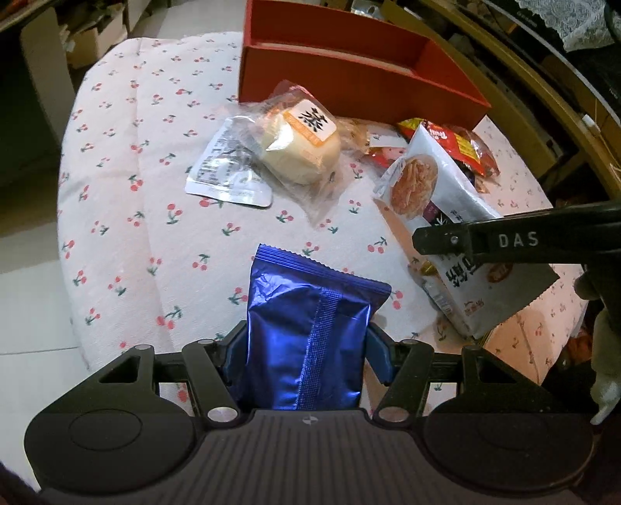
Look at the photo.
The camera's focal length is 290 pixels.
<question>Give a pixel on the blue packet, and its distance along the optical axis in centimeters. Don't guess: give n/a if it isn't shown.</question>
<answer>(307,330), 13.7 centimeters</answer>
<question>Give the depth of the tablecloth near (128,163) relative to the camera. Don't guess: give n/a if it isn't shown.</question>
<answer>Around 19.1 centimeters</answer>
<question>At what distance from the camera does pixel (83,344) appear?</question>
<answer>Around 13.1 centimeters</answer>
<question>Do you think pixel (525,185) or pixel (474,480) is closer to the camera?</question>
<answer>Pixel (474,480)</answer>
